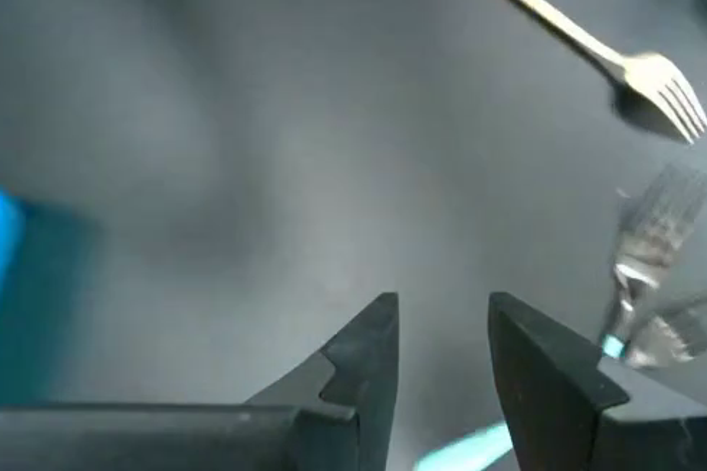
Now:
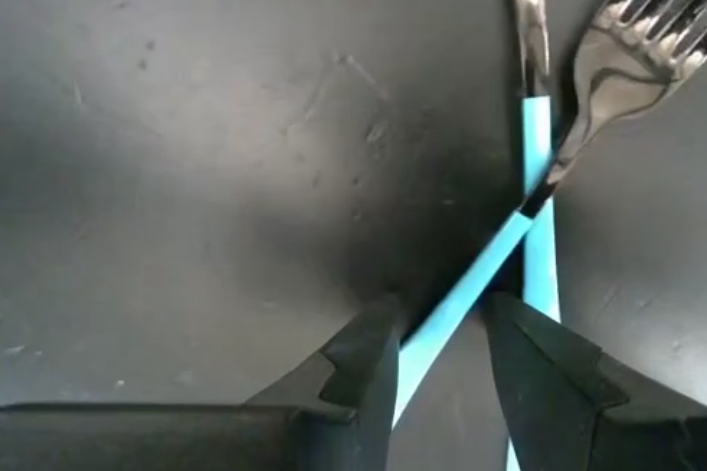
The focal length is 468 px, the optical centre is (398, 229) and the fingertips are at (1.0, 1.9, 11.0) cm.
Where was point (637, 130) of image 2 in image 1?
[667, 374]
